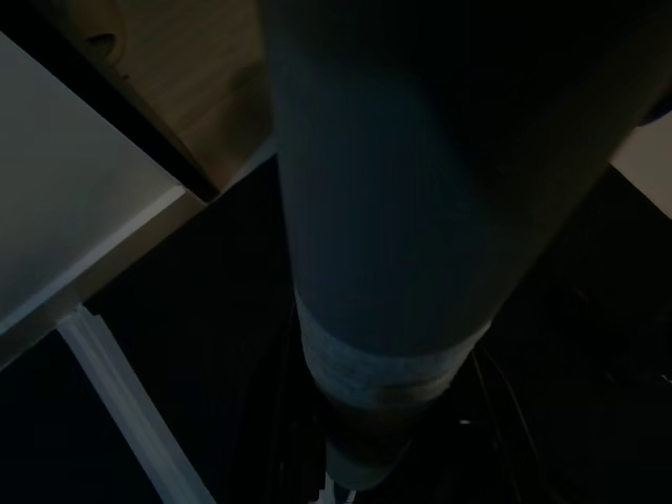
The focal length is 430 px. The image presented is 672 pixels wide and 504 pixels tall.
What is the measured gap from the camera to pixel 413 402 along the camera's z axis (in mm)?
66

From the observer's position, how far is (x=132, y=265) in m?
0.707

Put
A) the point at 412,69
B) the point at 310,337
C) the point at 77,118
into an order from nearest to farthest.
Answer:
the point at 412,69
the point at 310,337
the point at 77,118

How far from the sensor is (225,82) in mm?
789

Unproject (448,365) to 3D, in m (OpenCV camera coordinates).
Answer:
(0.016, 0.017, 0.063)

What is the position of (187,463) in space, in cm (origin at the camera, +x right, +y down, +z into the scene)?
(-22.4, 31.2, 62.4)

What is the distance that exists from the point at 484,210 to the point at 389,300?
0.016 meters

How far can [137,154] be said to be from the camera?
0.616 meters

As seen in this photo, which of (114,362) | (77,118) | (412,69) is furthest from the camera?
(114,362)

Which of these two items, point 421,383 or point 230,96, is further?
point 230,96

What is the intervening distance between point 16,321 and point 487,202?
2.824 ft

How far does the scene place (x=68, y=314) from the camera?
27.70 inches

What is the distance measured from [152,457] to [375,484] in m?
0.673

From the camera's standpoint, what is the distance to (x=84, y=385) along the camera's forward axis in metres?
0.672

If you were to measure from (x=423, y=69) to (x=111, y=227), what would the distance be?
735mm

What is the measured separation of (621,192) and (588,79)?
80.7cm

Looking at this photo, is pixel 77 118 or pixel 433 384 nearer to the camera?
pixel 433 384

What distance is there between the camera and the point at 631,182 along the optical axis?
2.390ft

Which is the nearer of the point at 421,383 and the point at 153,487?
the point at 421,383

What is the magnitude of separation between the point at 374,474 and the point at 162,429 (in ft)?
2.178

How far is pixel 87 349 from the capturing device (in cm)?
68.3

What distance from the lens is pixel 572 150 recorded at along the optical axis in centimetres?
4.4

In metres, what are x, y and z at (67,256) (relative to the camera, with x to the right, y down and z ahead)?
(-0.422, 0.009, 0.660)
